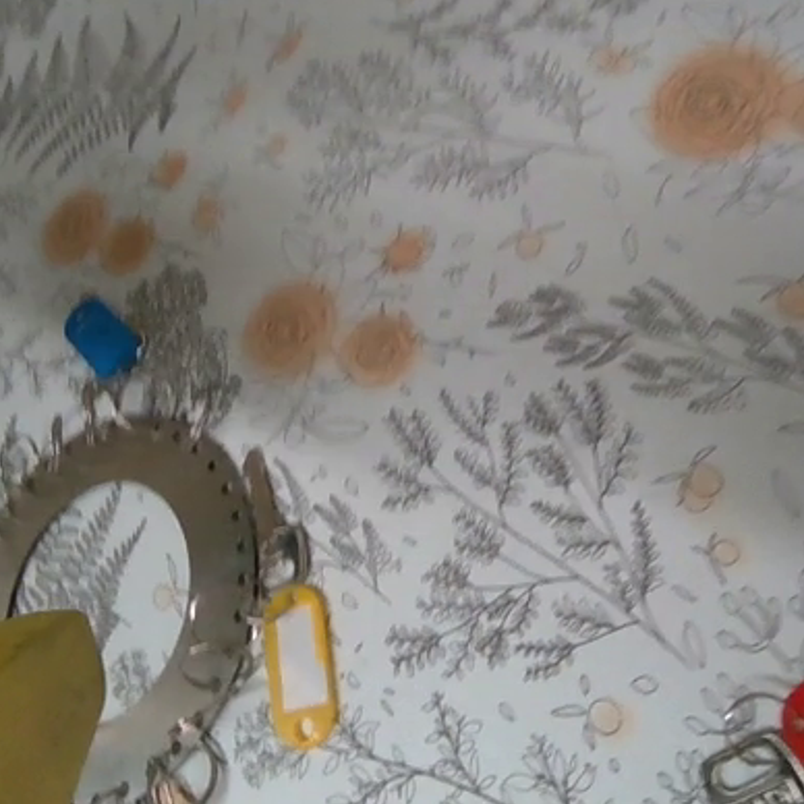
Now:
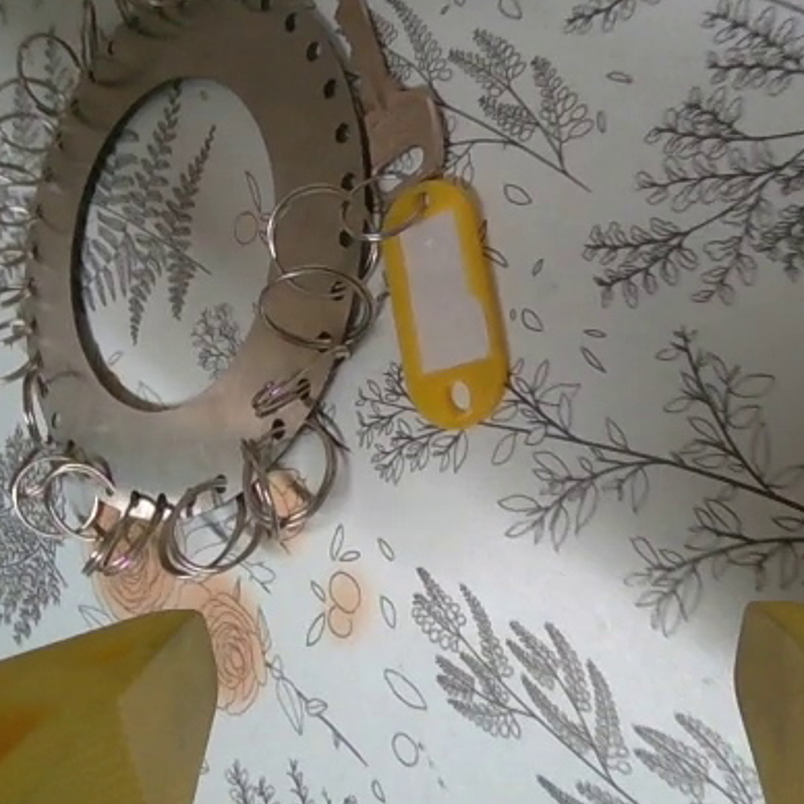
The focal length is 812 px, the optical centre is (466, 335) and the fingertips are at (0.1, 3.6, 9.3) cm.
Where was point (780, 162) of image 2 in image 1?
[487, 602]
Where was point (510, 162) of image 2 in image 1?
[346, 580]
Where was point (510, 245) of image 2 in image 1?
[343, 632]
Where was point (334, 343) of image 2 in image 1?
[224, 687]
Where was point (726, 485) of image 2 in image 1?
[456, 788]
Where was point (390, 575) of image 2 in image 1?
out of view
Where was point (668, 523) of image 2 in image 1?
out of view
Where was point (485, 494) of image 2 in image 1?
[318, 794]
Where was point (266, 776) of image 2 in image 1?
out of view
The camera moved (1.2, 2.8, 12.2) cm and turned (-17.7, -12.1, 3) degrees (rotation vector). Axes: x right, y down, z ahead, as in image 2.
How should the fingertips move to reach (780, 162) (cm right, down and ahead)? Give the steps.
In image 1: (487, 602)
Lens distortion: small
With the camera's turn undone = (487, 602) rotated by (17.7, 12.1, -3) degrees = (665, 339)
Parallax in y = 339 - 162 = 177 px
Pixels from centre = 339 - 335 = 4 px
Depth = (focal length * move down - pixels from centre * move ahead) / parallax = (812 * 2.8 - 4 * 12.2) / 177 = (2273.6 - 48.8) / 177 = 2224.8 / 177 = 12.6 cm
Right of the camera = (x - centre x) * depth / focal length = (780 - 466) * 12.6 / 812 = 4.9 cm
Down from the camera = (y - centre y) * depth / focal length = (162 - 335) * 12.6 / 812 = -2.7 cm
From the fingertips = (right, down, depth) - fingertips = (4.9, -2.7, 12.6) - (0.1, 3.6, 9.3) = (4.8, -6.3, 3.3) cm
Between the fingers? no
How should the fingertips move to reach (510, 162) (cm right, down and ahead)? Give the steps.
In image 1: (346, 580)
Lens distortion: small
With the camera's turn undone = (346, 580) rotated by (17.7, 12.1, -3) degrees = (527, 322)
Parallax in y = 322 - 162 = 160 px
Pixels from centre = 322 - 335 = -13 px
Depth = (focal length * move down - pixels from centre * move ahead) / parallax = (812 * 2.8 - (-13) * 12.2) / 160 = (2273.6 - (-158.6)) / 160 = 2432.2 / 160 = 15.2 cm
Right of the camera = (x - centre x) * depth / focal length = (510 - 466) * 15.2 / 812 = 0.8 cm
Down from the camera = (y - centre y) * depth / focal length = (162 - 335) * 15.2 / 812 = -3.2 cm
From the fingertips = (right, down, depth) - fingertips = (0.8, -3.2, 15.2) - (0.1, 3.6, 9.3) = (0.7, -6.8, 5.9) cm
Between the fingers? no
